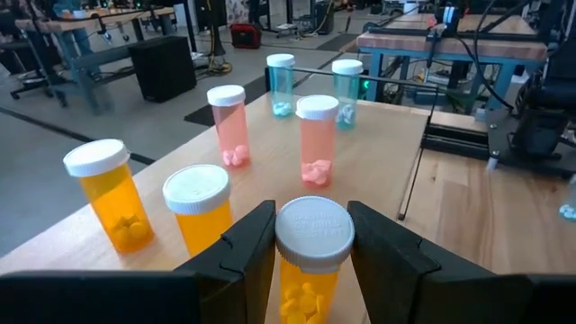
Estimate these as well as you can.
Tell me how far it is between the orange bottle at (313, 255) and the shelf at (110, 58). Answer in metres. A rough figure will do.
~3.5 m
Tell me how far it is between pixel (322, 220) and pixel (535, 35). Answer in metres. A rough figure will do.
~1.6 m
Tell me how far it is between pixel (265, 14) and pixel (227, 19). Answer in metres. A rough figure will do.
~0.8 m
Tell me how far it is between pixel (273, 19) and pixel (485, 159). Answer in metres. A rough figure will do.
~5.7 m
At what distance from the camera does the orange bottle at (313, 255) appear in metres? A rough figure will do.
~0.1 m
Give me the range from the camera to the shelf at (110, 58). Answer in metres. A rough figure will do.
~2.9 m
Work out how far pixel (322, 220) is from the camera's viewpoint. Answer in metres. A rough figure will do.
~0.1 m
